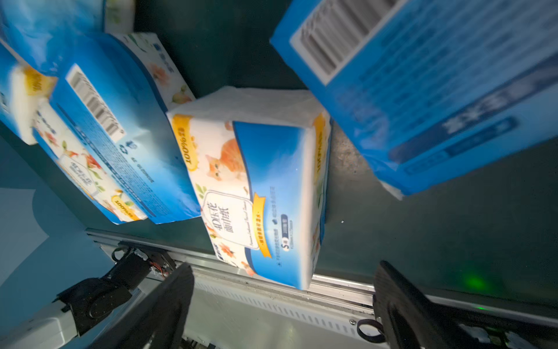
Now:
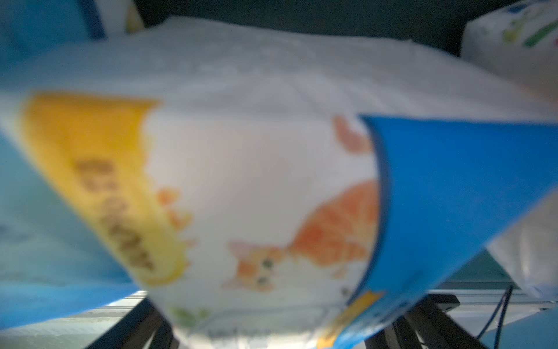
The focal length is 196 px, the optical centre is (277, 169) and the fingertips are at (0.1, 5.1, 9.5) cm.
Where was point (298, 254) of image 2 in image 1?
[223, 163]
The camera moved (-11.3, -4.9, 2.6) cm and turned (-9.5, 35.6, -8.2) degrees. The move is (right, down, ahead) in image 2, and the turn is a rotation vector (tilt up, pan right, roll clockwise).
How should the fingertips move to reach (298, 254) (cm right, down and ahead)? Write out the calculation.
In image 1: (223, 163)
Lens distortion: small
Corrected for the turn = (223, 163) rotated by (9.5, -35.6, 8.2) degrees = (36, 92)
Disparity in x = 36 - 298 = -262 px
Pixels from centre = 36 - 277 = -241 px
Depth = (focal length · move right - pixels from centre · move ahead) / disparity = (196 · (-11.3) - (-241) · 2.6) / (-262) = (-2214.8 - (-626.6)) / (-262) = -1588.2 / (-262) = 6.1 cm
Right of the camera = (x - centre x) · depth / focal length = (298 - 277) · 6.1 / 196 = 0.7 cm
Down from the camera = (y - centre y) · depth / focal length = (254 - 169) · 6.1 / 196 = 2.6 cm
From the fingertips = (right, down, depth) - fingertips = (0.7, 2.6, 6.1) - (0.1, 5.1, 9.5) = (0.6, -2.5, -3.4) cm
Between the fingers? no
